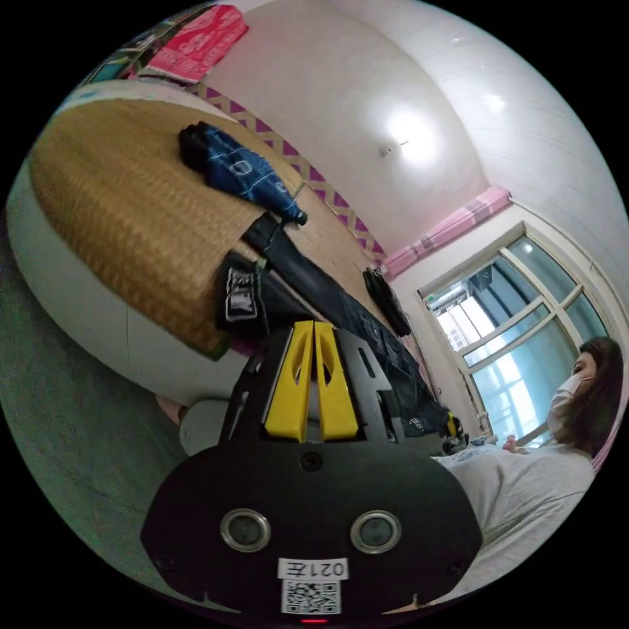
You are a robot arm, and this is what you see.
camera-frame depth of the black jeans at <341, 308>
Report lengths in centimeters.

63.4 centimeters

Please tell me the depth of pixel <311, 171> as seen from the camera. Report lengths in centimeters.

202.4 centimeters

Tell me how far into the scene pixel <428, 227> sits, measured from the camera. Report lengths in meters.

2.481 meters

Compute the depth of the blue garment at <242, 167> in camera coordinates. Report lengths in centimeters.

42.5 centimeters

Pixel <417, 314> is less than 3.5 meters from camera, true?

Yes

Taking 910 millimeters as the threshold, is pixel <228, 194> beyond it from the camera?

No

